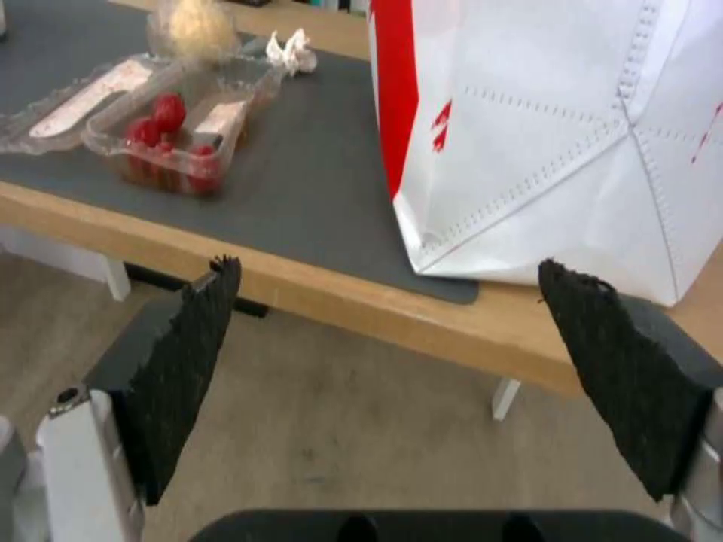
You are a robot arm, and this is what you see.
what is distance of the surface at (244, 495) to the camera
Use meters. 0.915 meters
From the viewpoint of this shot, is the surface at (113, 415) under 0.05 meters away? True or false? False
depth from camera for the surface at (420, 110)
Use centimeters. 22.8 centimeters
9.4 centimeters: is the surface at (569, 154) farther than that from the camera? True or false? True
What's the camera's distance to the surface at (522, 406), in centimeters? 119.8 centimeters
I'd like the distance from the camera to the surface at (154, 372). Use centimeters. 7.8 centimeters
